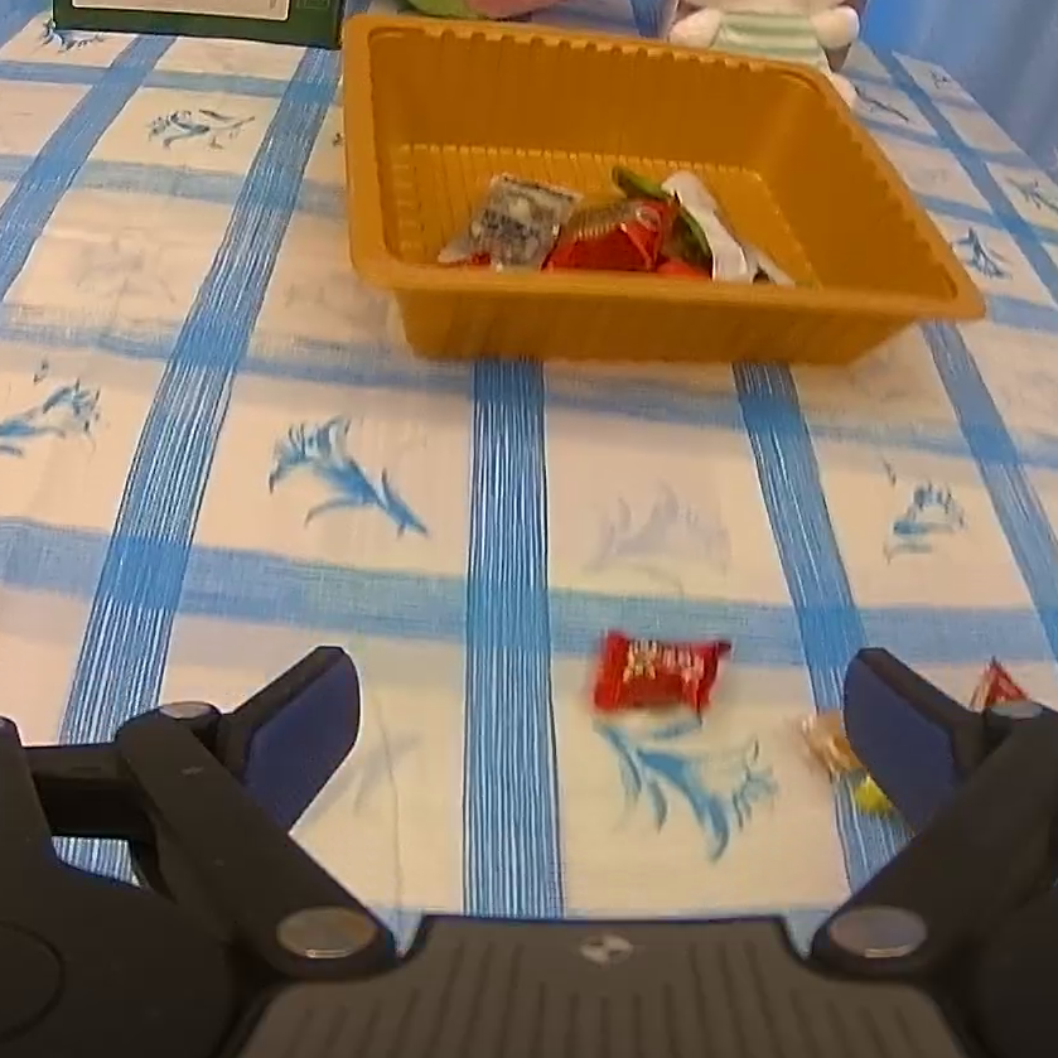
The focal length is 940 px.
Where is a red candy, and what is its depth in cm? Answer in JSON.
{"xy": [638, 670], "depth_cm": 28.2}
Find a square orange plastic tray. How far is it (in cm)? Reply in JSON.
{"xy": [449, 106], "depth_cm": 46.5}
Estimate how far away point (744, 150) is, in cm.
52.7
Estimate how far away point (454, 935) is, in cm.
6.0
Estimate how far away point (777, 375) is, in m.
0.423
